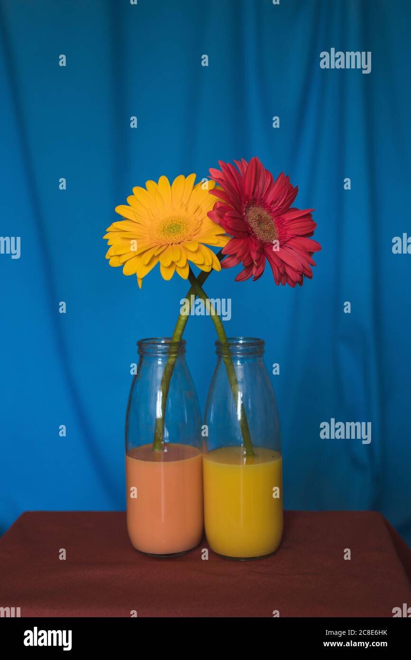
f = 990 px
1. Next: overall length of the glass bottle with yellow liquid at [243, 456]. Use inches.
close to 6.9 inches
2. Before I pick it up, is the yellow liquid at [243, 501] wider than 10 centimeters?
No.
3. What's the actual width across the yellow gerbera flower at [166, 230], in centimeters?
Approximately 9.2 centimeters.
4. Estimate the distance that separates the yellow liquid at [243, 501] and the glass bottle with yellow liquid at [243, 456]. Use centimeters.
Looks like 3.5 centimeters.
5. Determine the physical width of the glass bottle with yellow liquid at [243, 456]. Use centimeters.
Around 6.2 centimeters across.
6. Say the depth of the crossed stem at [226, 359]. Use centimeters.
About 78.9 centimeters from the camera.
